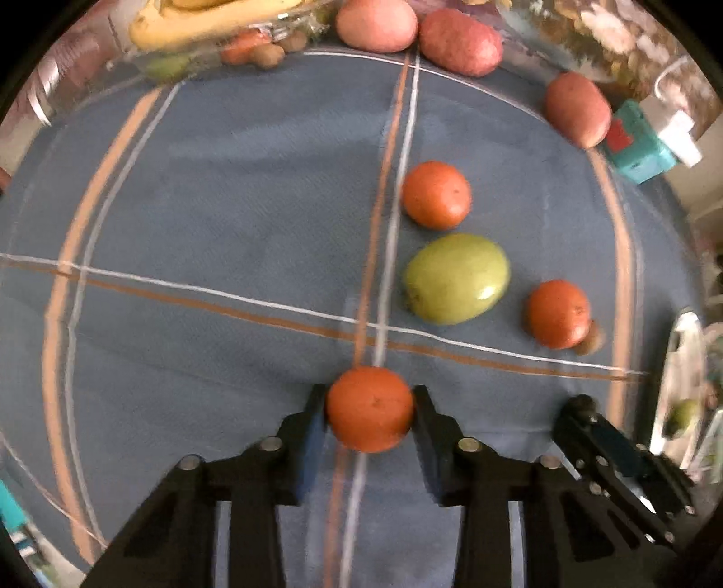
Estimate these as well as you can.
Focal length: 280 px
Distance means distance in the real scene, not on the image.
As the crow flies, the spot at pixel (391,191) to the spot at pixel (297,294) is 76 mm.
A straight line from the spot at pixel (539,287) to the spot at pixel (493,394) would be 65 mm long.
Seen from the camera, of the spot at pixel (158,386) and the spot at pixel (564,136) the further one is the spot at pixel (564,136).
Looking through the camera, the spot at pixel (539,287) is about 134 mm away.
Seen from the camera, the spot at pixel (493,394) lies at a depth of 136 mm.
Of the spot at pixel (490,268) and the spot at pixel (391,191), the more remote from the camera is the spot at pixel (391,191).
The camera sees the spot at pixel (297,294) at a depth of 130 mm.
